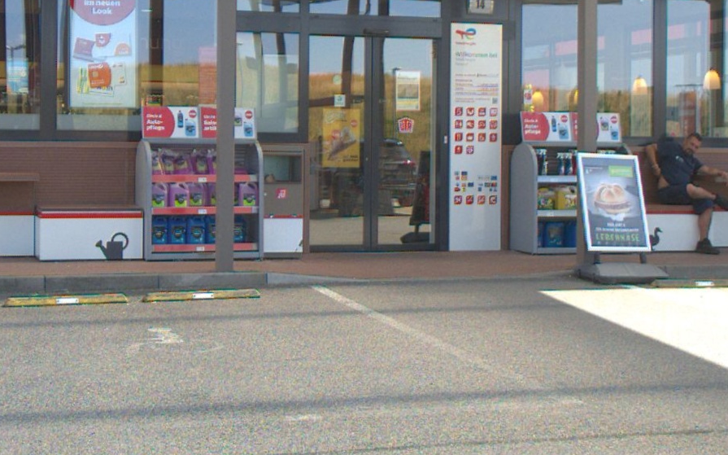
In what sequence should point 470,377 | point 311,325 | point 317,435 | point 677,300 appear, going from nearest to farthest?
point 317,435, point 470,377, point 311,325, point 677,300

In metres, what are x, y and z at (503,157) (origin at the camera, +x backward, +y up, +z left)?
(-14.57, 0.74, -1.51)

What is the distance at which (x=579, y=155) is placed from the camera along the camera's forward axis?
12.9m

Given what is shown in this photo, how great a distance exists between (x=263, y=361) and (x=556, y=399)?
1.91 meters

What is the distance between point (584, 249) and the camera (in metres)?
13.3

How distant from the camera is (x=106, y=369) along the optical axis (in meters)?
7.99

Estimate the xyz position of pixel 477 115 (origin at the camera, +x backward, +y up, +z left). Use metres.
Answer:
(-14.45, 1.16, -1.23)

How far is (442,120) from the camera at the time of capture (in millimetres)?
14295

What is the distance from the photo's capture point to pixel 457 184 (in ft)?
47.3

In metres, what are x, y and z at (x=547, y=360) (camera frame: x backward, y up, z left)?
(-8.66, -0.81, -1.16)

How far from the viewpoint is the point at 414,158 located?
1601 centimetres

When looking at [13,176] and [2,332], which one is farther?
[13,176]

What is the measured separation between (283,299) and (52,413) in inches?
169

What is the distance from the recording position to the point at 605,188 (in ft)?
42.3

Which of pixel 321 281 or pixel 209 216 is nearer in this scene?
pixel 321 281

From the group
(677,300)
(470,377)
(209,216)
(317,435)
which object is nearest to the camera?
(317,435)

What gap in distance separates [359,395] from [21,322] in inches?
134

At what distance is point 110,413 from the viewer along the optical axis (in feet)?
22.7

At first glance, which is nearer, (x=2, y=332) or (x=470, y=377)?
(x=470, y=377)

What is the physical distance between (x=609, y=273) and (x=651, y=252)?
210 centimetres

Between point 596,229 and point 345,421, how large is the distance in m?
6.36

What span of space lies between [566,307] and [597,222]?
2145 millimetres

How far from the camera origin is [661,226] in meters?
14.7
